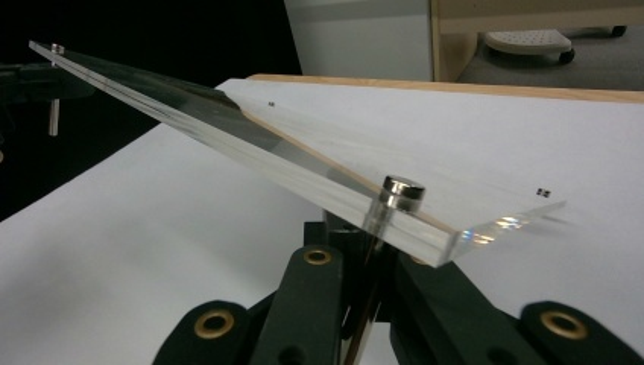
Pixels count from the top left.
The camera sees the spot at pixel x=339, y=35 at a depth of 151.8 cm.
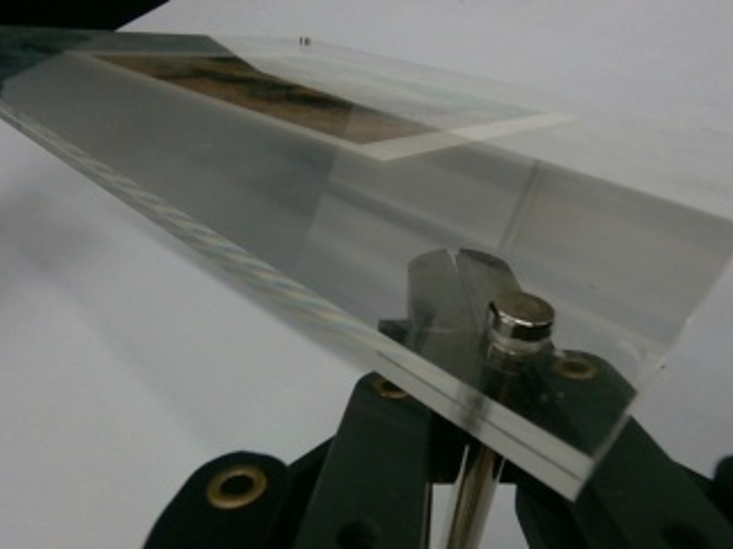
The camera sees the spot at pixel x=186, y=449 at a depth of 18.5 cm.
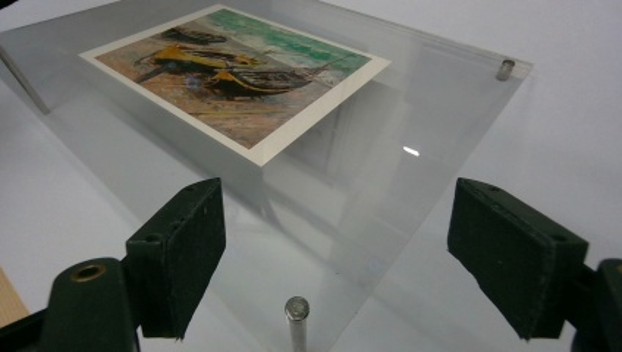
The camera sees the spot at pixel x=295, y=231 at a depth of 18.6 cm.
